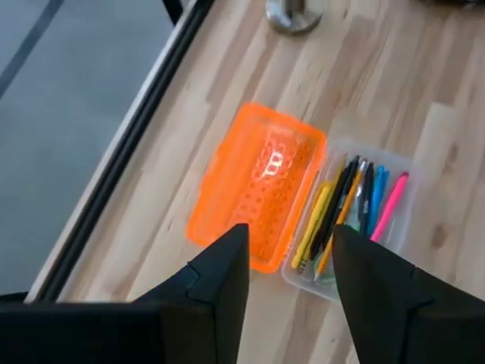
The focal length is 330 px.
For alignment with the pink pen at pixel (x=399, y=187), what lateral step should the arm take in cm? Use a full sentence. Centering the tool tip on the pink pen at pixel (x=399, y=187) calls for a sideways translation of 17.6 cm right.
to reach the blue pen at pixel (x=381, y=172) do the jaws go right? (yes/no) yes
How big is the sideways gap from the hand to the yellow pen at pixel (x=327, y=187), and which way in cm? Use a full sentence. The off-center distance of the yellow pen at pixel (x=327, y=187) from the gripper centerline is 7.7 cm right.
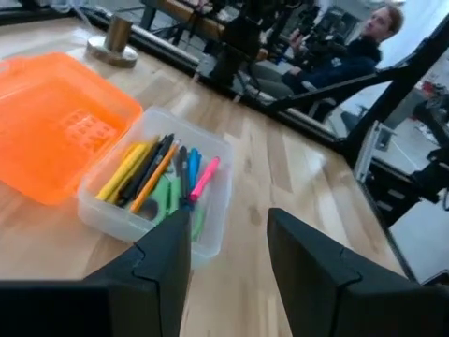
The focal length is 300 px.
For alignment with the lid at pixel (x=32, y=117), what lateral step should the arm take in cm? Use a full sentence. Centering the tool tip on the lid at pixel (x=32, y=117) calls for a sideways translation of 20.2 cm left.
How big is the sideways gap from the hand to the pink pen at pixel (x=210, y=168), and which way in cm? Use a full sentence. The off-center distance of the pink pen at pixel (x=210, y=168) from the gripper centerline is 0.5 cm left.
